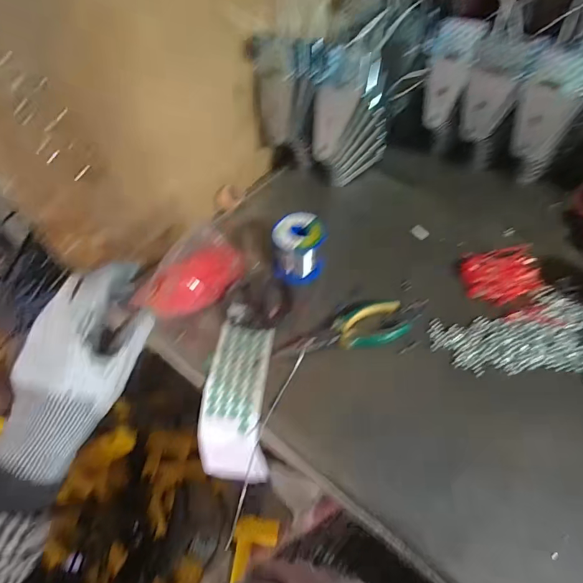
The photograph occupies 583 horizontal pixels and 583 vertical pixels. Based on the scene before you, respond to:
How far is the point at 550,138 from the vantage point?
55.0 centimetres

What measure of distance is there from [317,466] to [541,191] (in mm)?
547

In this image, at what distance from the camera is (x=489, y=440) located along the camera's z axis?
1.399 ft

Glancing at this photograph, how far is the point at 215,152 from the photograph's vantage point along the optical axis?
533mm

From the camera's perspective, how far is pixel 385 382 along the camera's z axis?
509 millimetres

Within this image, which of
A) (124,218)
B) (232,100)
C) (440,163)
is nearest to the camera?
(124,218)

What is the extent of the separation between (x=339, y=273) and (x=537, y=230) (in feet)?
1.08

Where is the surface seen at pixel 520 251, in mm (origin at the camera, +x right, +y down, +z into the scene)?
(324, -57, 543)

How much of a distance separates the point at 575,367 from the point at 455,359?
0.446 ft

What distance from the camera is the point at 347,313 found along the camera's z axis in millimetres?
472

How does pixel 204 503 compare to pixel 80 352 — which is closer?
pixel 80 352

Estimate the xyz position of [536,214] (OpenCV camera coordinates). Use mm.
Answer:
(384, -121, 602)

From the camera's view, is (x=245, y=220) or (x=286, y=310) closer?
(x=286, y=310)

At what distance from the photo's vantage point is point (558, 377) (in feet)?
1.40

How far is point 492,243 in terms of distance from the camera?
59.6 cm

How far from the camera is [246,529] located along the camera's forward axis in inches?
40.64

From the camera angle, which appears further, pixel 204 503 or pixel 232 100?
pixel 204 503

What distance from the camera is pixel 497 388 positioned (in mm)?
432

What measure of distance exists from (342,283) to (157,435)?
0.83m

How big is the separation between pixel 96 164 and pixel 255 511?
1070mm

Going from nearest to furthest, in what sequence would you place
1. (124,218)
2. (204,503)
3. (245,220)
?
(124,218), (245,220), (204,503)

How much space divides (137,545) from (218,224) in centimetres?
82.5

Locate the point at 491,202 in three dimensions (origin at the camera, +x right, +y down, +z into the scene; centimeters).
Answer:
(32.7, -14.5, 62.7)
